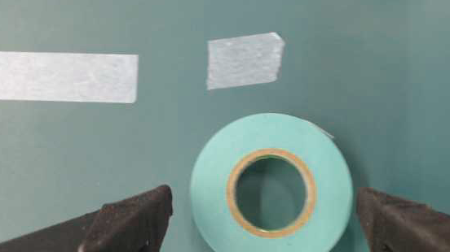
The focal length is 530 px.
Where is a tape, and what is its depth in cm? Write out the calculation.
Location: (254, 137)
Edges: (190, 193), (352, 193)
Size in pixels = 352 - 190 = 162 px
Actual size: about 5.4 cm
Depth = focal length * actual size / size in pixels = 530 * 5.4 / 162 = 17.7 cm
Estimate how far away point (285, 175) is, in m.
0.187
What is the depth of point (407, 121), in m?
0.186
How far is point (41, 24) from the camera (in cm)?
19.2
